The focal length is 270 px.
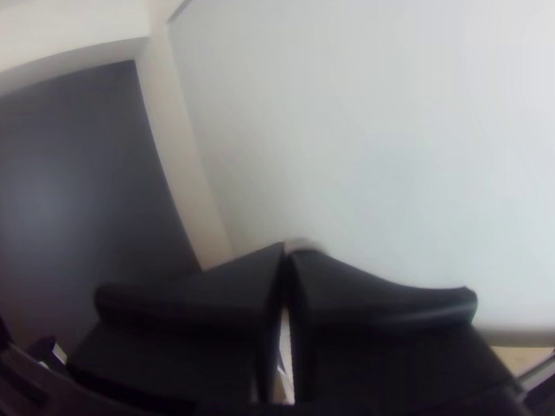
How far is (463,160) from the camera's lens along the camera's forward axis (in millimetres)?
480

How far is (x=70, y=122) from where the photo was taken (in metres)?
1.209

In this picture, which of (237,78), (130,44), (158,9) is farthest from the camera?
(130,44)

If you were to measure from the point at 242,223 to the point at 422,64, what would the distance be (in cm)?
92.9

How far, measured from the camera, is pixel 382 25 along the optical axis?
46.9cm

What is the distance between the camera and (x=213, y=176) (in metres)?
1.201

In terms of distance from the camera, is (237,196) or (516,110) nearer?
(516,110)

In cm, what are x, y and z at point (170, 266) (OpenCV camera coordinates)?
(-72.8, 41.1, 175.4)

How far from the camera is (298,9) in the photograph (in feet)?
1.916

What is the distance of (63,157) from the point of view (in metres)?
1.207

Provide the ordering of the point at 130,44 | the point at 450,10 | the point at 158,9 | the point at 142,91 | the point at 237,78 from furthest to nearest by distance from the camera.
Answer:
the point at 142,91, the point at 130,44, the point at 158,9, the point at 237,78, the point at 450,10

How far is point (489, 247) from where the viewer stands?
49.9cm

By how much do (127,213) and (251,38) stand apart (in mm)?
1301

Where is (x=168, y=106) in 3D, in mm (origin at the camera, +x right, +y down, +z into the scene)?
(-579, -520, 1284)

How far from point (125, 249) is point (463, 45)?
1.852 m

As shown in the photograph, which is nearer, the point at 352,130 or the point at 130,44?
the point at 352,130

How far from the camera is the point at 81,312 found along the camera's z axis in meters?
1.301

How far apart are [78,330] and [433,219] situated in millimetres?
1933

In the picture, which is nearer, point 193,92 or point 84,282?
point 193,92

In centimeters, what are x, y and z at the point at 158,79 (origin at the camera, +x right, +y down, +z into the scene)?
(-66.3, -68.3, 127.1)

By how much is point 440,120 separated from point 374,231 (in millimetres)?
349

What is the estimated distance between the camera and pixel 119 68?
137.0 cm

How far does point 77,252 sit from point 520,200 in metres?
1.949
